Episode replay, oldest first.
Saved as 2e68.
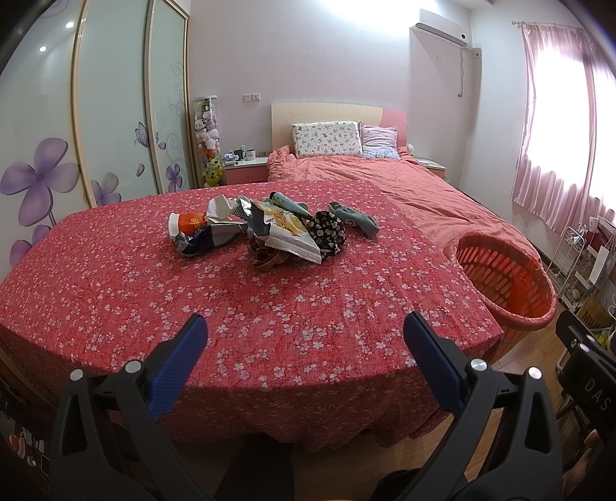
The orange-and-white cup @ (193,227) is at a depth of 14.2 inches.
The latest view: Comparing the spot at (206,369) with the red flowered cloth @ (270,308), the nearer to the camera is the spot at (206,369).
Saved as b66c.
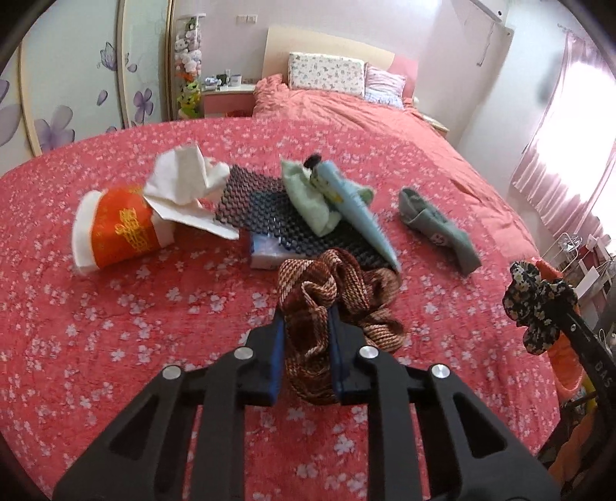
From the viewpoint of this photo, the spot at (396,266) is 6.2 inches away.
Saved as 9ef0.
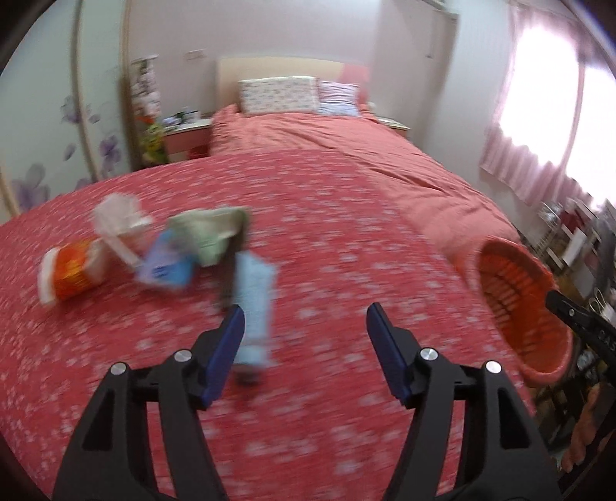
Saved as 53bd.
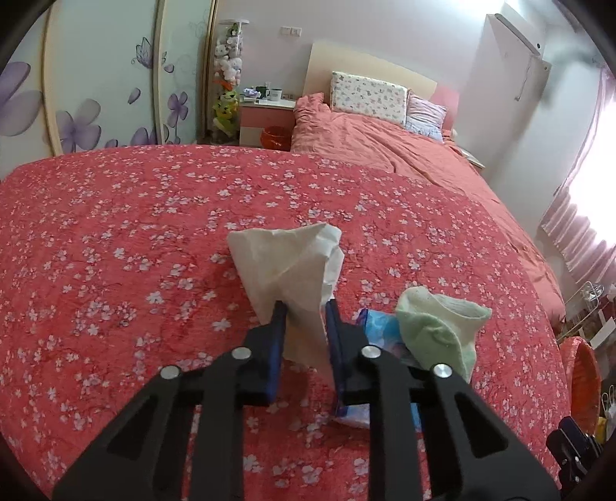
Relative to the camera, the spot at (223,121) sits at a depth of 65.5 inches.
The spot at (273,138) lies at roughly 60.2 inches from the camera.
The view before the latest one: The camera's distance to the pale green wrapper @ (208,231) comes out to 8.3 inches.
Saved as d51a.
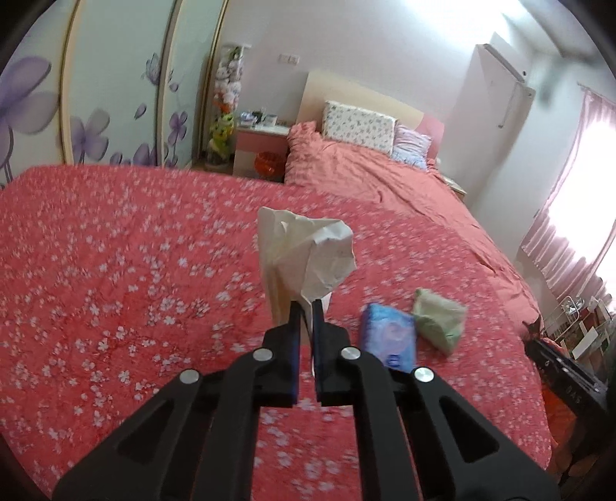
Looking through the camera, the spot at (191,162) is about 72.2 inches away.
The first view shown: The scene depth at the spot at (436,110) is 84.8 inches.
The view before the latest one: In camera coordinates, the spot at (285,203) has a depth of 9.3 inches.
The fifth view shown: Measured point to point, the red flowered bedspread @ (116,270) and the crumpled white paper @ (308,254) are 8.4 inches apart.
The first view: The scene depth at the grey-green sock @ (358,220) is 15.5 inches.
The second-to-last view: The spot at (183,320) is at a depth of 5.3 inches.
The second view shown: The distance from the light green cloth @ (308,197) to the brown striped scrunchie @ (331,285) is 3.3 inches.
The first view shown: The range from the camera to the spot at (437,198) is 51.8 inches.
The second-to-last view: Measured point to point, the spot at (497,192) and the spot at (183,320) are 129.6 inches apart.
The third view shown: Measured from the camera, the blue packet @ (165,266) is 7.5 inches away.
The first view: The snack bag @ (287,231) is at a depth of 11.2 inches.
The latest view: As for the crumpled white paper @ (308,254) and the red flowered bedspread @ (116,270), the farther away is the red flowered bedspread.
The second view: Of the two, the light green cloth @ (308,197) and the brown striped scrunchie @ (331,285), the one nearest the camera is the brown striped scrunchie.
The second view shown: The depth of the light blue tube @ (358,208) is 6.5 inches.
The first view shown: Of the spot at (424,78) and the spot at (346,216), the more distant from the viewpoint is the spot at (424,78).
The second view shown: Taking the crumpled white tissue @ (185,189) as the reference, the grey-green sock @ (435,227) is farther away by 2.3 inches.
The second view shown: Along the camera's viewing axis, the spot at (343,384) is 2.5 inches out.
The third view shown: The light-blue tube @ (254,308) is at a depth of 6.7 inches.
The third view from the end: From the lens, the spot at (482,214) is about 34.4 inches away.
